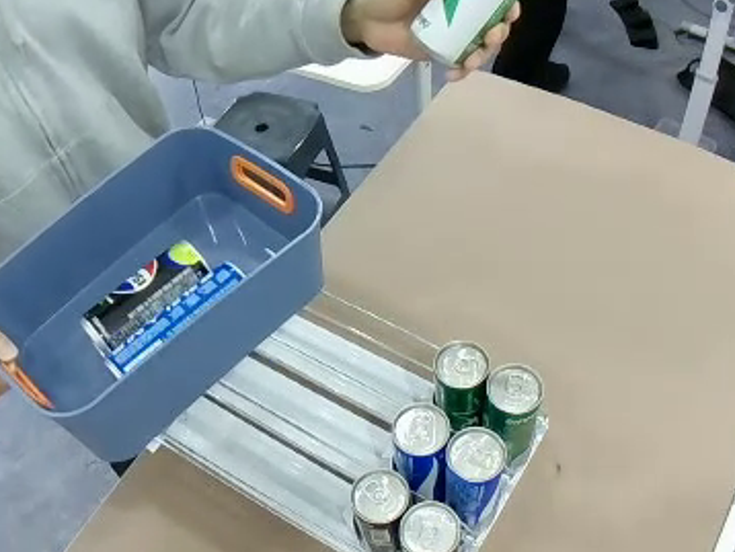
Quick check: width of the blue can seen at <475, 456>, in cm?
Around 4.6 centimeters
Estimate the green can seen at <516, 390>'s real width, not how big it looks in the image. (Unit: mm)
Around 48 millimeters
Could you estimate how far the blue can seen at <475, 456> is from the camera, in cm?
Around 62.3 centimeters
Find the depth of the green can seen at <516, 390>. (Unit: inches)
Around 25.7 inches
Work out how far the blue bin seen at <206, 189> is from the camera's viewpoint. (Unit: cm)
Around 73.1 centimeters
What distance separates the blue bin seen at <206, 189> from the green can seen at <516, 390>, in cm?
Around 37.0 centimeters
